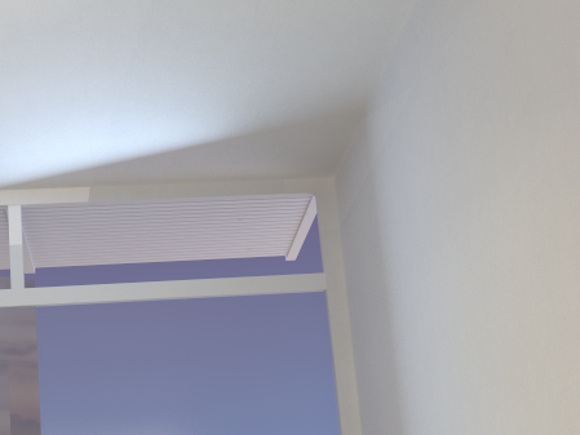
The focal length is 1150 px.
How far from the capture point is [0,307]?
7793 mm

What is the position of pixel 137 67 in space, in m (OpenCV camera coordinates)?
(-0.85, -0.83, 6.53)

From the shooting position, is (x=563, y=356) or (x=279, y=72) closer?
(x=563, y=356)

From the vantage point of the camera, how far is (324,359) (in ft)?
26.2

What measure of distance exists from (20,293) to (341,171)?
2376 mm

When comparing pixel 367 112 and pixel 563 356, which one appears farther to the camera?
pixel 367 112

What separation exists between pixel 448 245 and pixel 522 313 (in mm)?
1026

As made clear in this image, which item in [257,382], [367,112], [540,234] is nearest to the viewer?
[540,234]

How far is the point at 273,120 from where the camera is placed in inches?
290

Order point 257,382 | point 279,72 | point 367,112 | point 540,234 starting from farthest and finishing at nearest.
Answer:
point 257,382 → point 367,112 → point 279,72 → point 540,234

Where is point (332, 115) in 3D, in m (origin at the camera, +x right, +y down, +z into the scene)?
(0.27, -0.64, 7.38)

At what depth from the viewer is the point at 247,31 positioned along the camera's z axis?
625 centimetres

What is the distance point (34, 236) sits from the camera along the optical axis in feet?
28.7

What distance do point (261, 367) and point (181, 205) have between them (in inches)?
54.1

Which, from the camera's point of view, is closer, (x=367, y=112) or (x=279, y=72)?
(x=279, y=72)

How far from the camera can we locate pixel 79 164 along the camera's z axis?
25.4ft

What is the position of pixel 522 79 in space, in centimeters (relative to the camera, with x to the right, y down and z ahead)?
(91, -54, 456)

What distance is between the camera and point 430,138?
5.86m

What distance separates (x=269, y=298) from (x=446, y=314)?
8.39 feet

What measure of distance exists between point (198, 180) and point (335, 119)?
1.27 meters

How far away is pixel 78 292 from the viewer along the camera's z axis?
7873mm

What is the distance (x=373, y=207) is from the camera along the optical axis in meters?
7.16

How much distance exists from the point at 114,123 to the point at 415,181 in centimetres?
206
